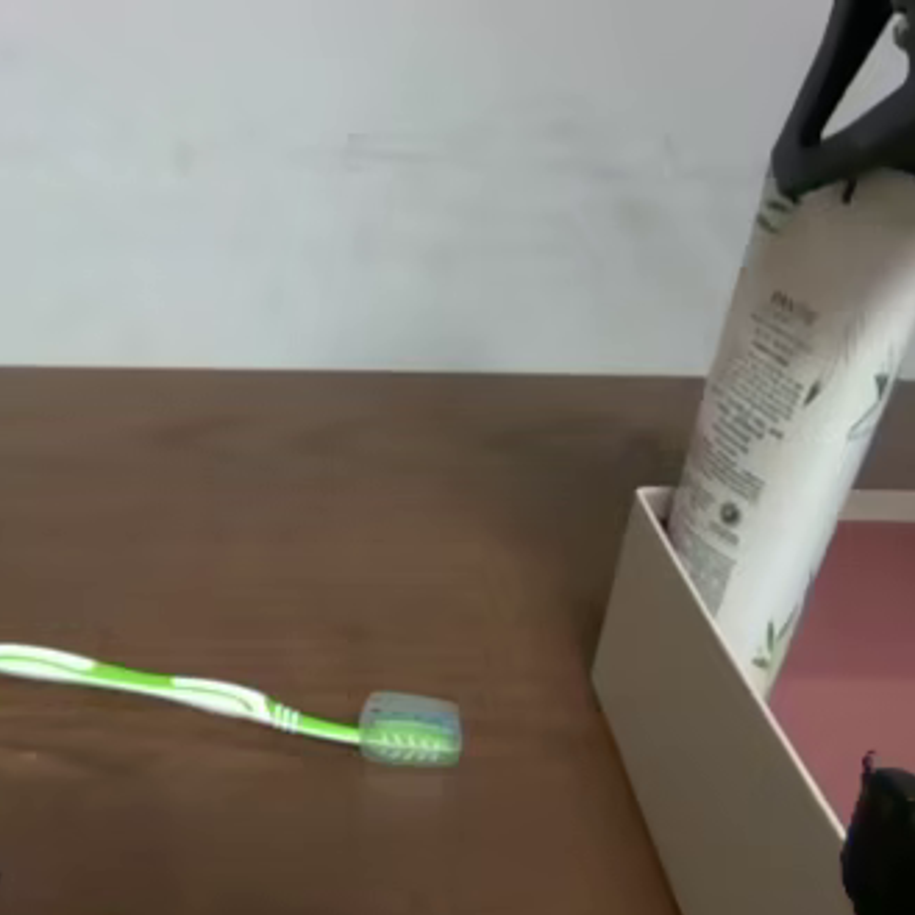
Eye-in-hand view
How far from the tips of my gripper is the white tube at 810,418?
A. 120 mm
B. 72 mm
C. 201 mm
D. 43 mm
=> C
